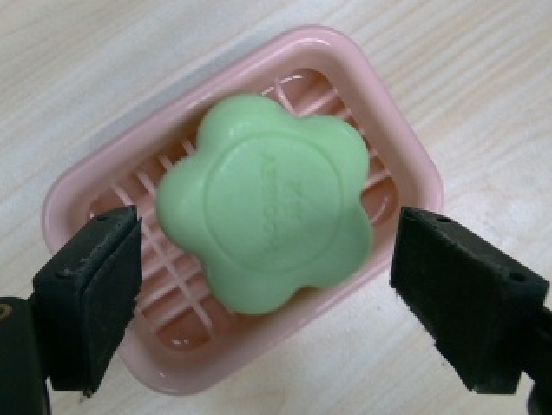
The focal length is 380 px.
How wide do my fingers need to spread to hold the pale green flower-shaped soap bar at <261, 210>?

roughly 5.9 cm

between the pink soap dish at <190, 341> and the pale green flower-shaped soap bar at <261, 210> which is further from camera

the pink soap dish

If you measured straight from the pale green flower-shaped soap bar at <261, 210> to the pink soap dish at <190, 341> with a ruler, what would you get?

roughly 6.2 cm

